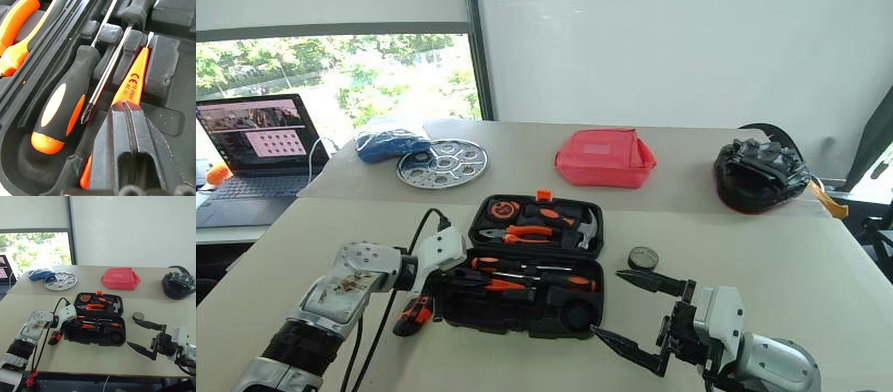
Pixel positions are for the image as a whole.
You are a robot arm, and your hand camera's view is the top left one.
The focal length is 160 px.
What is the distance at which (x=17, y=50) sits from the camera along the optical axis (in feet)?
0.431

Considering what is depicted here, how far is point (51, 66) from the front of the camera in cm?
12.2

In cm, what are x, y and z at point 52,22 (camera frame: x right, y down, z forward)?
(-3.8, -6.4, 13.9)

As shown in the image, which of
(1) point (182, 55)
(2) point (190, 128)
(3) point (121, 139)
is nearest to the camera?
(3) point (121, 139)

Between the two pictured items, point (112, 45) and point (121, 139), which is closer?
point (121, 139)

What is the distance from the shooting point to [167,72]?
107 millimetres

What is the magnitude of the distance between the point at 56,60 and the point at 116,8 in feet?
0.266

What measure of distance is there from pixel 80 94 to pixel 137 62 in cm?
4.8

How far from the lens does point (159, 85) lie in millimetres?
106

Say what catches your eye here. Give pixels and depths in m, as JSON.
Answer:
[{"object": "slim orange tester", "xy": [132, 77], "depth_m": 0.112}]

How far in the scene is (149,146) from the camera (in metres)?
0.078

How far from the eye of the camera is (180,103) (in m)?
0.116

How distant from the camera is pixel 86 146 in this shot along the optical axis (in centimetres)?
10.2

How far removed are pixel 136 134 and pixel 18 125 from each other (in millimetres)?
77

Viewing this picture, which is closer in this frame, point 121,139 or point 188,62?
point 121,139

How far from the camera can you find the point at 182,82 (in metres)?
0.122

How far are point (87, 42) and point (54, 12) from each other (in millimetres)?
40

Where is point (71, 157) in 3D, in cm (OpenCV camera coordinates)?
(-1.8, 4.1, 11.2)
